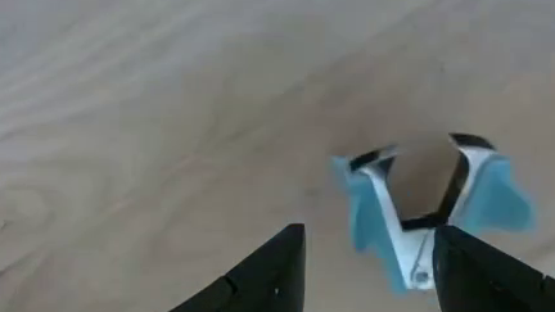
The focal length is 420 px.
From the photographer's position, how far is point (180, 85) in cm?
12.8

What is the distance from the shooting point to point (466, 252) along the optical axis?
82mm

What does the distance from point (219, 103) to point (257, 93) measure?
1.2 cm

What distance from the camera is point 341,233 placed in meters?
0.138

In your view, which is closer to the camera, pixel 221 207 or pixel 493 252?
pixel 493 252

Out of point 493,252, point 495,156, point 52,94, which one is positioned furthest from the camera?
point 52,94

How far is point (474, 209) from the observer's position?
0.381 ft

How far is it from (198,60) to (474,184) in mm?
87

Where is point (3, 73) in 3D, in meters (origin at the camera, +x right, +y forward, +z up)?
(-0.078, 0.129, 0.023)

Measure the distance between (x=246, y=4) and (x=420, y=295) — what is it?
114 millimetres

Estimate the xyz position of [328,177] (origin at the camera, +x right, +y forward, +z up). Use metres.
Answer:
(0.017, 0.134, -0.007)

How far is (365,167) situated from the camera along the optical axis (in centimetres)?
11.2

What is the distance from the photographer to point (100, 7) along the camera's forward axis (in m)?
0.123

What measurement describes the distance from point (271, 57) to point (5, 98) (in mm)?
78

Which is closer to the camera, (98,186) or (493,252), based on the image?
(493,252)

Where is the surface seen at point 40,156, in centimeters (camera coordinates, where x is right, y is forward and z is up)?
(-7.1, 13.4, 0.0)

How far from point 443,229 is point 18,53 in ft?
0.414

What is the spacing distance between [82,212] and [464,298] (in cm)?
11.5

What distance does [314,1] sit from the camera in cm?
12.1

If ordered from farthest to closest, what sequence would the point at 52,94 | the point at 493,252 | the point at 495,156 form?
the point at 52,94
the point at 495,156
the point at 493,252

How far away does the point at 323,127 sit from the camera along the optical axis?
13.0 cm

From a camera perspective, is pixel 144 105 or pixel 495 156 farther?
pixel 144 105

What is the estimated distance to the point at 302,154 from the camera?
0.433 feet
